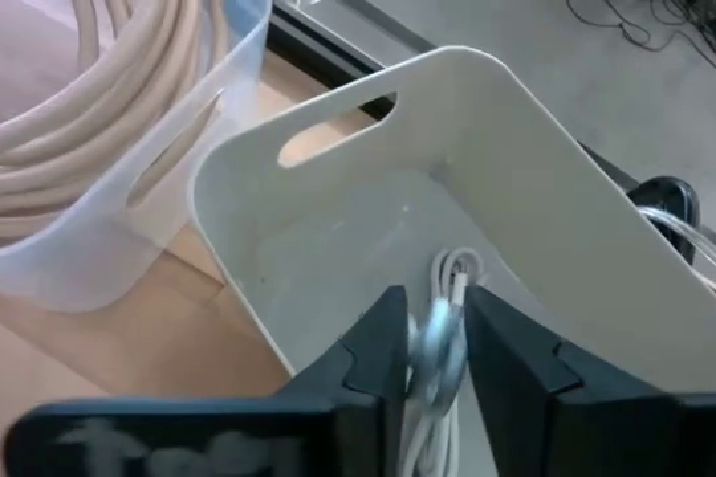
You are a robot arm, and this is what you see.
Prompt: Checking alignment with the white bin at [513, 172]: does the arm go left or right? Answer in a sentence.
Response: The lateral correction needed for the white bin at [513, 172] is to the right.

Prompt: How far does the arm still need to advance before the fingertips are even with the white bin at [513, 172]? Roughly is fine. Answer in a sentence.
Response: Along where the gripper points, the separation between its tips and the white bin at [513, 172] is 11 centimeters.

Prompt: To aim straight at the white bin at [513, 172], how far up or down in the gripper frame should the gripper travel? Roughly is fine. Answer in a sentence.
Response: The up/down offset of the white bin at [513, 172] from the tool axis, in the end effector's frame, is 1 centimeter up.

